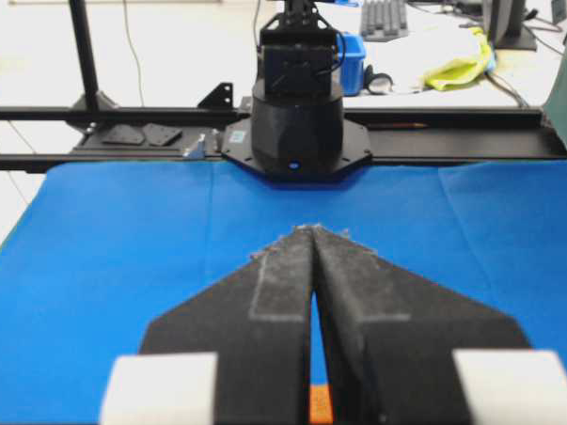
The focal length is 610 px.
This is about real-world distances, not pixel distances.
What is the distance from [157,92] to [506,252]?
703 millimetres

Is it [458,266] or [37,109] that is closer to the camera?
[458,266]

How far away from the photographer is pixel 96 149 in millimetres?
859

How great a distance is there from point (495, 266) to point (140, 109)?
1.870 feet

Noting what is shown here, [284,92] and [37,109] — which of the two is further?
[37,109]

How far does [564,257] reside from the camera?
2.107ft

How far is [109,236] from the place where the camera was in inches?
26.54

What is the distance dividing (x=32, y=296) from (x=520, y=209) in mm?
546

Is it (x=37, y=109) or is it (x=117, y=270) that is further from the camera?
(x=37, y=109)

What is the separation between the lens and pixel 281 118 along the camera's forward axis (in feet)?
2.377

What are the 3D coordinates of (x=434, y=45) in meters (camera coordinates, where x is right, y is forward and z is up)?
(0.295, 1.192, 0.325)

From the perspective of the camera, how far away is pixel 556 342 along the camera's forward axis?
0.540 metres

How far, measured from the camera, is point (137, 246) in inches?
25.88

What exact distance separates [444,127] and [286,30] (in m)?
0.356

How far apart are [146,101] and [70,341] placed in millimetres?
623

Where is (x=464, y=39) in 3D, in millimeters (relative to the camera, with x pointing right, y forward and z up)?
(355, 1205, 339)

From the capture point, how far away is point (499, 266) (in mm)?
627

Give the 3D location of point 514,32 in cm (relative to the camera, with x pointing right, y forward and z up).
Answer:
(53.4, 141.3, 41.6)

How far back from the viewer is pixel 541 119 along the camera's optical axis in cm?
91.1

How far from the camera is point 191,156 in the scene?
0.825m

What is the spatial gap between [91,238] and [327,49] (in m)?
0.330
